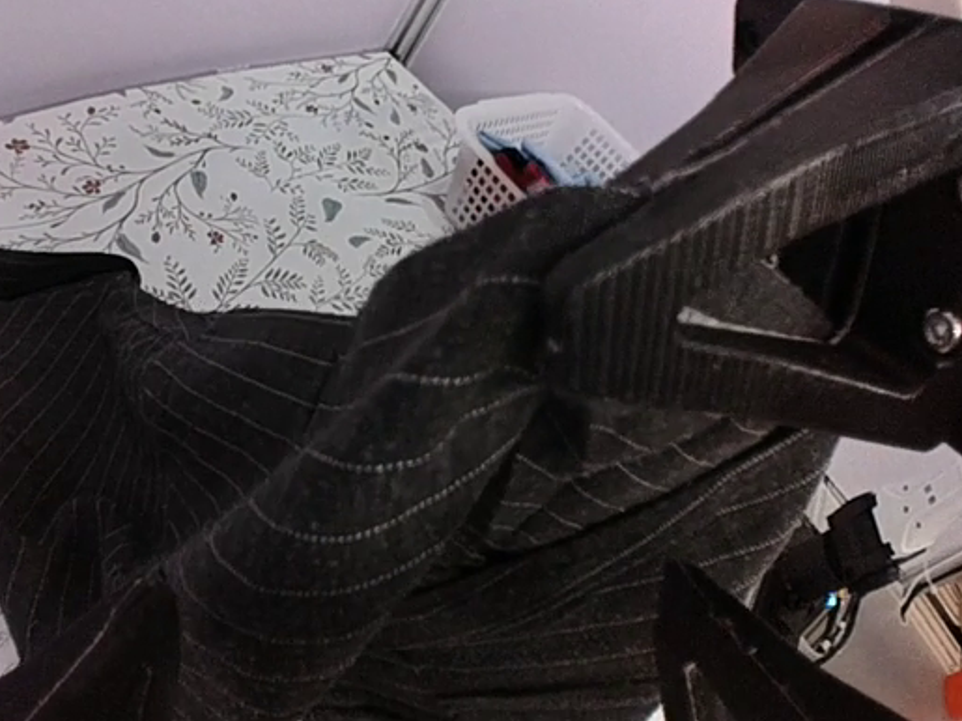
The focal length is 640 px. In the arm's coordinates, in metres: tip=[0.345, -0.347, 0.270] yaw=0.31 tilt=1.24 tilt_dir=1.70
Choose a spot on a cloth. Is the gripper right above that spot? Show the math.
Cloth: pixel (404, 535)
Where the gripper would land: (178, 696)
Error right in the image ≈ -0.013 m, ignoring height (the point only appears right of the landing spot because of the viewpoint)
Error up in the image ≈ 0.003 m
Image right, in the arm's axes = (cos(yaw), sin(yaw)) = (cos(0.31), sin(0.31)) = (0.952, 0.305)
Image up, in the arm's axes = (-sin(yaw), cos(yaw)) = (-0.305, 0.952)
Move = error right × image right + error up × image up = -0.013 × (0.952, 0.305) + 0.003 × (-0.305, 0.952) = (-0.013, -0.001) m
Target = tip + move = (0.345, -0.347) + (-0.013, -0.001) = (0.332, -0.348) m
Length of the move = √((-0.013)² + (-0.001)²) = 0.013 m
Lined up (within 0.02 m)? 0.013 < 0.02, so yes
